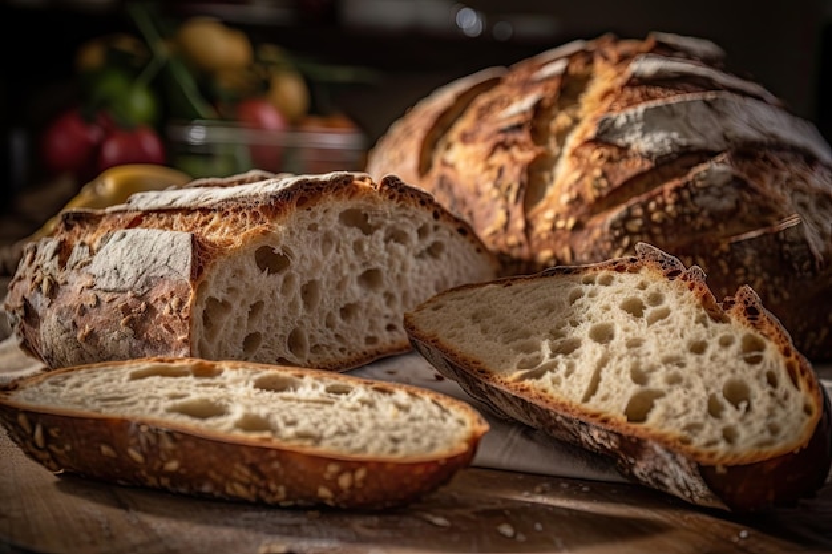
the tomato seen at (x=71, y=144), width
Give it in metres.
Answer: 0.044 m
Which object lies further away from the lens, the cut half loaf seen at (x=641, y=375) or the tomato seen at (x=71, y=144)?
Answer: the tomato
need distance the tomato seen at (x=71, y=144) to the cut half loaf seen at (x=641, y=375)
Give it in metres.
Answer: 0.652 m
